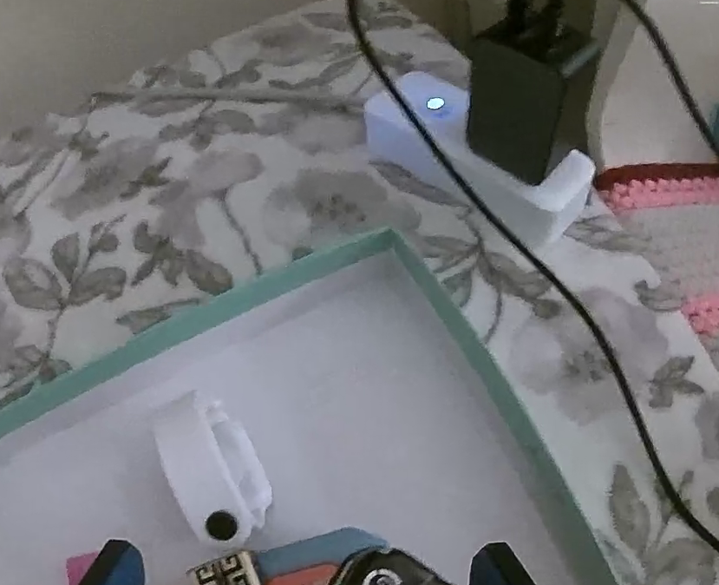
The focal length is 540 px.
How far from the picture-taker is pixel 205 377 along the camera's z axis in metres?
0.221

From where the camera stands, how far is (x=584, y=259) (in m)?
0.246

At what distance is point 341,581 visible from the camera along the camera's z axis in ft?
0.434

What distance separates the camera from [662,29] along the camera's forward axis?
0.224 metres

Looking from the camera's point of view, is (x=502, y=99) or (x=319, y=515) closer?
(x=319, y=515)

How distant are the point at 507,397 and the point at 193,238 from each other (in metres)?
0.177

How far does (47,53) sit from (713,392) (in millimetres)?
525

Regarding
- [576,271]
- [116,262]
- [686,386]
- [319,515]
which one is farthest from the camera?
[116,262]

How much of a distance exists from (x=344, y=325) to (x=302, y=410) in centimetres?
4.2

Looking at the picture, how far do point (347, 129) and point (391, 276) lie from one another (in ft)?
0.395

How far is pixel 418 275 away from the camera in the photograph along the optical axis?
21.8 centimetres

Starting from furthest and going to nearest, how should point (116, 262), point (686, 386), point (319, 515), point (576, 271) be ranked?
point (116, 262) > point (576, 271) > point (686, 386) > point (319, 515)

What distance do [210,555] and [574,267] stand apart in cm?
20.6

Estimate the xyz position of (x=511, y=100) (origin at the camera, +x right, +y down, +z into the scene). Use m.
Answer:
(0.063, -0.082, 0.207)

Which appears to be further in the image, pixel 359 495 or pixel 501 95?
pixel 501 95

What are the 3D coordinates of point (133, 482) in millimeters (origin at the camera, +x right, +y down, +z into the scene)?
(-93, 76, 196)

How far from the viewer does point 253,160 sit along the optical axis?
30.0 cm

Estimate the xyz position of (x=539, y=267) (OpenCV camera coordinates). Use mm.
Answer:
(77, -13, 223)

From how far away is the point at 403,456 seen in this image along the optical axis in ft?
0.642

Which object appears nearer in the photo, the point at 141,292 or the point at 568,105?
the point at 568,105

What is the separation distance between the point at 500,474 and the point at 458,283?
0.293 feet

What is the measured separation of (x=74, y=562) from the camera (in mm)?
170

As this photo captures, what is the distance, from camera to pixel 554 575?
16.5cm
